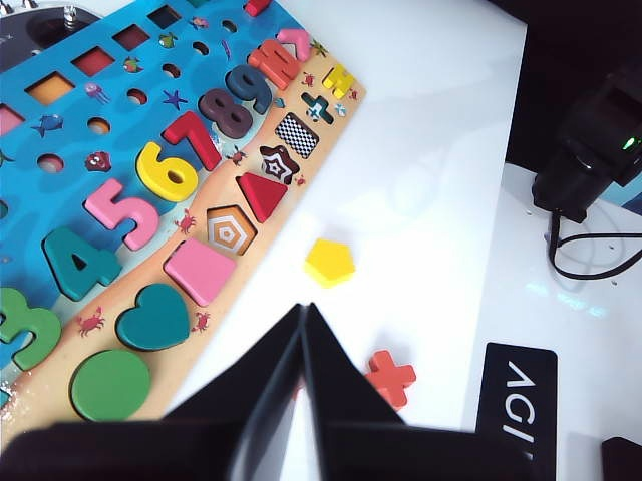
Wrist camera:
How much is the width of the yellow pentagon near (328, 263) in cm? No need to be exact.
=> ~3 cm
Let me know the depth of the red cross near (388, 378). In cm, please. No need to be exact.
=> ~28 cm
